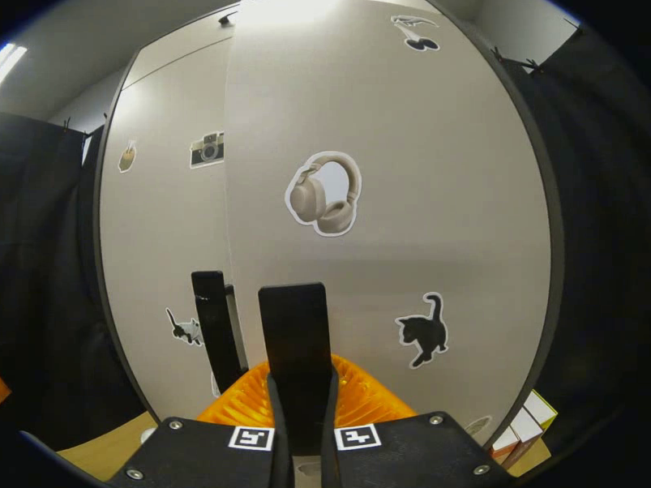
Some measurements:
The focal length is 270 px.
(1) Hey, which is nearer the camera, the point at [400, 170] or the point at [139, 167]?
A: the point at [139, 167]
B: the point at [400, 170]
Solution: B: the point at [400, 170]
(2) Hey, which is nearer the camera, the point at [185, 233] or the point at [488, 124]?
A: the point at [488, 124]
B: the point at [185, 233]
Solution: A: the point at [488, 124]
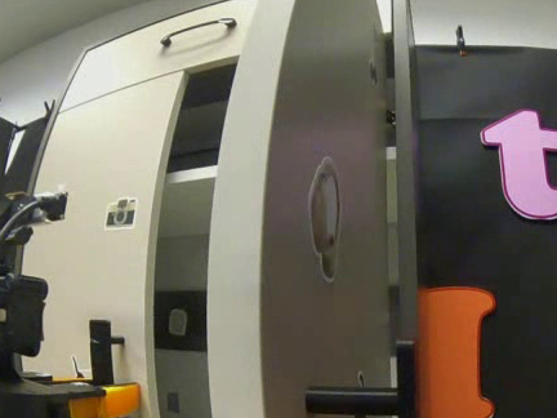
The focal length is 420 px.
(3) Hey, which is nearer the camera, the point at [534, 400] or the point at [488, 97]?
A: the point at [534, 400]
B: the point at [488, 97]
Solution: A: the point at [534, 400]
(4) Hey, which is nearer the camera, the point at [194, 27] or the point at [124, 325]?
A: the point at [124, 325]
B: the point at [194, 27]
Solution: A: the point at [124, 325]
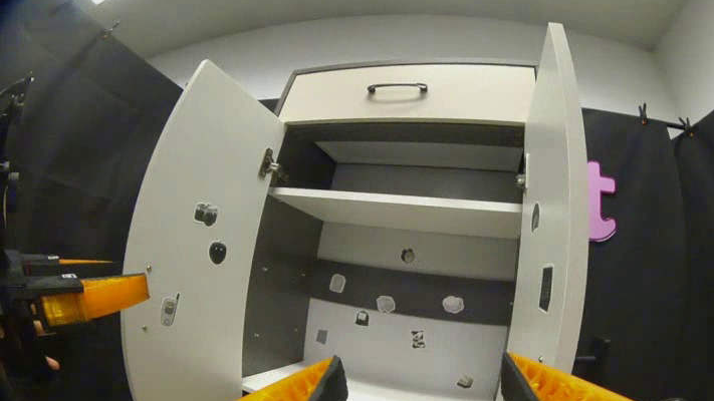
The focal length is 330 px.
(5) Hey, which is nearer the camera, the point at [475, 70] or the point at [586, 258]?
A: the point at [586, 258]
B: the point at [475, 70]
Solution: A: the point at [586, 258]
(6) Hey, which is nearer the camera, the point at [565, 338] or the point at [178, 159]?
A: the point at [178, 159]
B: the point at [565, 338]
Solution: B: the point at [565, 338]
